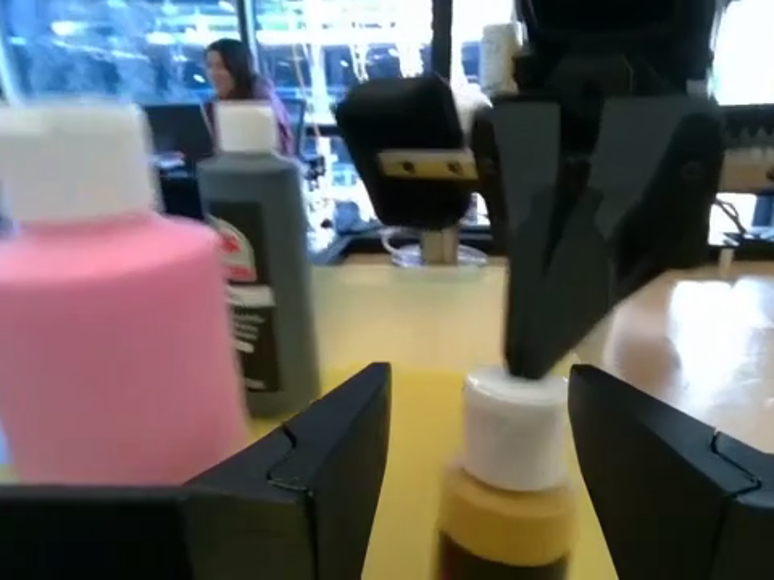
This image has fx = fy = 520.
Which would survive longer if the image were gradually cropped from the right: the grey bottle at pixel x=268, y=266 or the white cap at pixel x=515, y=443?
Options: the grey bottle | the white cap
the grey bottle
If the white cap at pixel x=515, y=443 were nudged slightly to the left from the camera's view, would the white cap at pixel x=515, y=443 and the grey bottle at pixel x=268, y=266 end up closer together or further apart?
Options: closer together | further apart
closer together
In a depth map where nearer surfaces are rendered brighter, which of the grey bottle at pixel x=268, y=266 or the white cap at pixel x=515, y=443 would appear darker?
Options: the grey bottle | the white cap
the grey bottle
